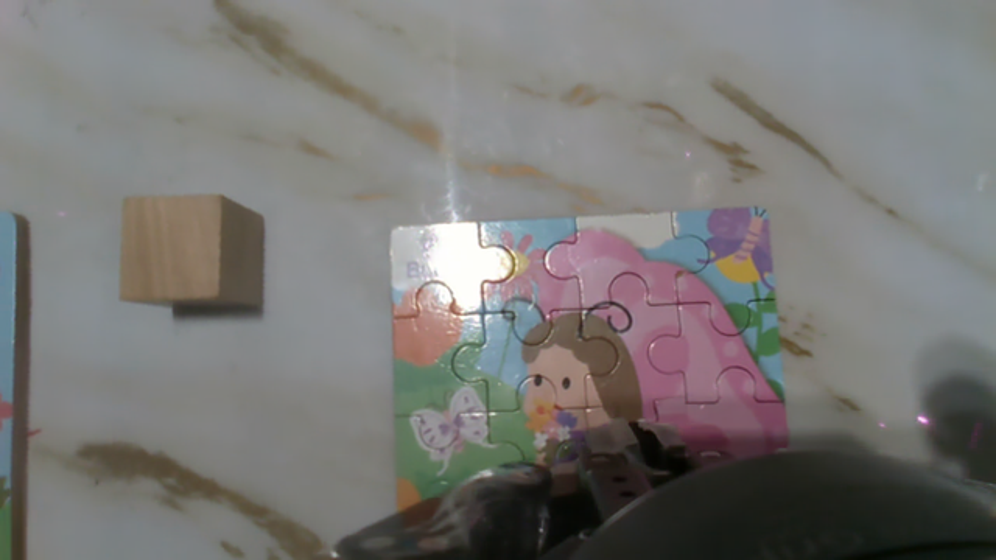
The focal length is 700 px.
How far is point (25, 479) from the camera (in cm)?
22.3
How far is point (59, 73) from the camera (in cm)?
23.7
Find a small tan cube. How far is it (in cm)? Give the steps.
Pixel: (192, 235)
Edges: (191, 304), (193, 197)
Apparent size = sqrt((193 - 191)^2 + (304 - 197)^2) = 107 px
Real size ≈ 3.0 cm
Distance = focal length * real size / apparent size = 700 * 3.0 / 107 = 19.6 cm
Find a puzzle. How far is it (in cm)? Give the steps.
Pixel: (579, 321)
Edges: (394, 367), (779, 336)
Apparent size = sqrt((779 - 394)^2 + (367 - 336)^2) = 386 px
Real size ≈ 12.0 cm
Distance = focal length * real size / apparent size = 700 * 12.0 / 386 = 21.8 cm
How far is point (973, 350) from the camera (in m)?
0.22
